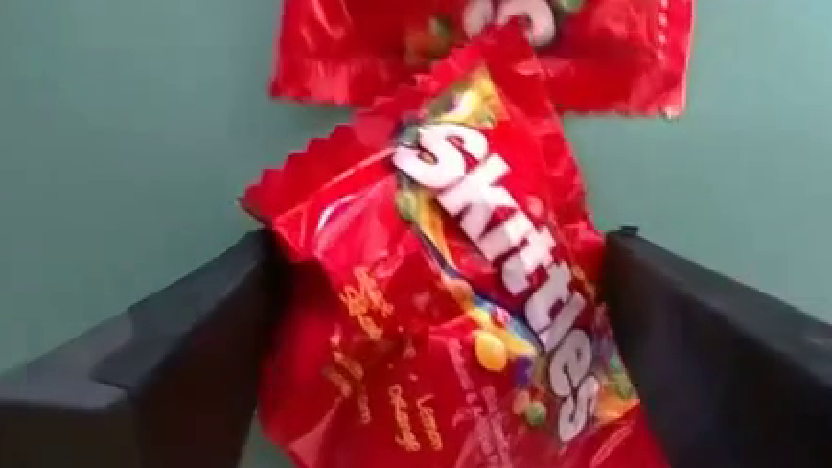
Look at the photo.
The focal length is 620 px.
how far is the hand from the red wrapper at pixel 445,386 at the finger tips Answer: approx. 2.6 cm
